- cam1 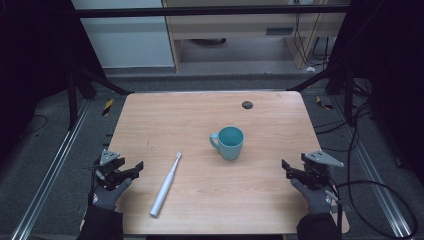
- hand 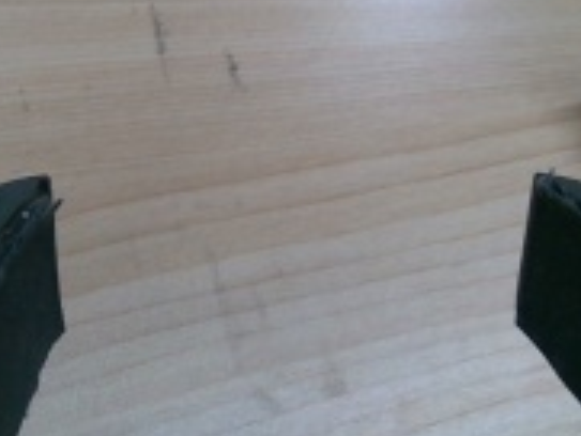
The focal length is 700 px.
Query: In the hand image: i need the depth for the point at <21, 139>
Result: The point at <21, 139> sits about 19 centimetres away.
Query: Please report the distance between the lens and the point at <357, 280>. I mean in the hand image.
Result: Approximately 18 centimetres.
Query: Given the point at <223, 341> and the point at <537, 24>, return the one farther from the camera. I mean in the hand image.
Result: My answer is the point at <537, 24>.
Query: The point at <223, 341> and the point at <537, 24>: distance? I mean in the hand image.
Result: Straight line: 17 centimetres.
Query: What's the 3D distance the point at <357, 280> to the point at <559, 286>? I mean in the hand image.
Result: Close to 9 centimetres.
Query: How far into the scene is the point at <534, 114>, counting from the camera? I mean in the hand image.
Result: Roughly 23 centimetres from the viewpoint.
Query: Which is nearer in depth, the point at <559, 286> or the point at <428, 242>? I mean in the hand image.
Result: the point at <559, 286>
